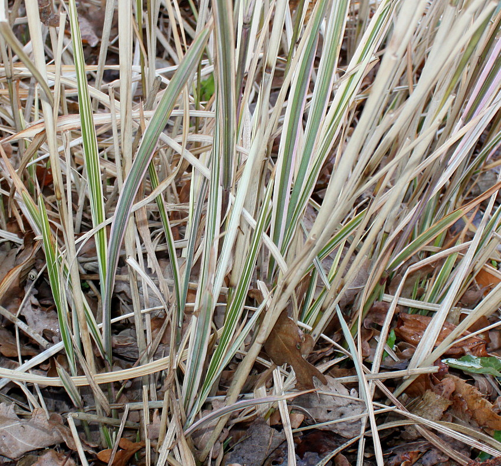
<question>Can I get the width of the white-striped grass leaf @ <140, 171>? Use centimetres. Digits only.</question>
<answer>1.1</answer>
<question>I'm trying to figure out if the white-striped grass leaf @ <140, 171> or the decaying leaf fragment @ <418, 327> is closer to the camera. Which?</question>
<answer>white-striped grass leaf</answer>
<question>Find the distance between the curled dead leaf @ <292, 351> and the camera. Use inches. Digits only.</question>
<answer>19.4</answer>
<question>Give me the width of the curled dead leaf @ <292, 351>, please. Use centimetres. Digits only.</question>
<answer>3.5</answer>
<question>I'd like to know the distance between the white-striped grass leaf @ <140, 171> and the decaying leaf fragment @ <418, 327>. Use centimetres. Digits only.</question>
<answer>33.9</answer>
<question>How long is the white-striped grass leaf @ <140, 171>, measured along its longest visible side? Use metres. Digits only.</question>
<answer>0.245</answer>
